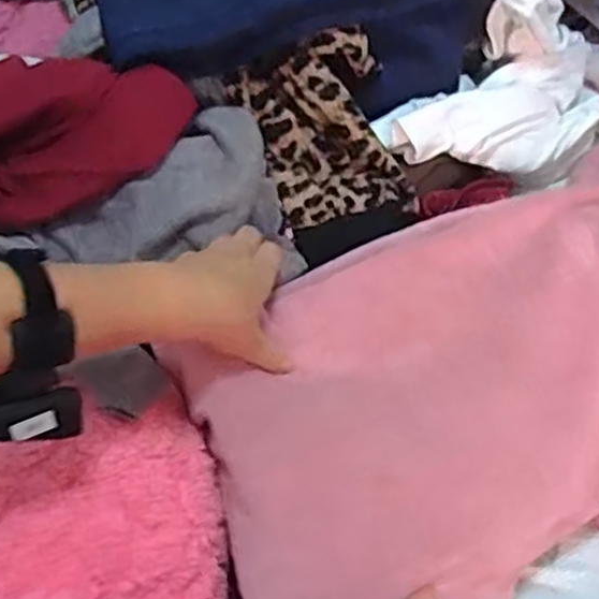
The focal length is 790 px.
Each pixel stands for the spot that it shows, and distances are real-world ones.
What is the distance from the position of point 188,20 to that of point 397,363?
323 millimetres

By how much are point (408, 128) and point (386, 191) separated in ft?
0.213

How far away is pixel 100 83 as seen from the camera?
2.048ft

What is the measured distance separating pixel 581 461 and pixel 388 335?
0.163m

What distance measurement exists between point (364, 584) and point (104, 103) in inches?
15.78

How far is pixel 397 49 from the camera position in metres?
0.690

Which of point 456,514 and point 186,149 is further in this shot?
point 186,149

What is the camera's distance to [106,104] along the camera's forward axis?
61.4 cm

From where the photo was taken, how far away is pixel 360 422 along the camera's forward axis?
0.568 metres

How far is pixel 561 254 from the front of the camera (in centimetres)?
63.0

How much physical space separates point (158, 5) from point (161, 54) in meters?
0.044

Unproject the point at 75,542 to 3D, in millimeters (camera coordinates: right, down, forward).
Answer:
(-137, 149, 495)

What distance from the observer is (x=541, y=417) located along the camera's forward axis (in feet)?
1.860

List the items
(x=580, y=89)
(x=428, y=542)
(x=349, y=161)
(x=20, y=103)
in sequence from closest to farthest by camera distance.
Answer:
(x=428, y=542) < (x=20, y=103) < (x=349, y=161) < (x=580, y=89)

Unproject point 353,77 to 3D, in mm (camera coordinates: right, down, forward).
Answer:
(48, -198, 694)

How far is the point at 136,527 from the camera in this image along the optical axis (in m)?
0.509

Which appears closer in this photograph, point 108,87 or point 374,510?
point 374,510

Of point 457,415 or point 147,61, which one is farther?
point 147,61

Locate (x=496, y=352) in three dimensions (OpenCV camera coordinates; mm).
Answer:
(149, 40, 593)

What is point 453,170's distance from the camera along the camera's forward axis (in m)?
0.714

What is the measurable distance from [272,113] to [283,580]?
383 mm

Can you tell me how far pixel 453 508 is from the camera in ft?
1.743

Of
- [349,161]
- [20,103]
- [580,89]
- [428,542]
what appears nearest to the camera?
[428,542]
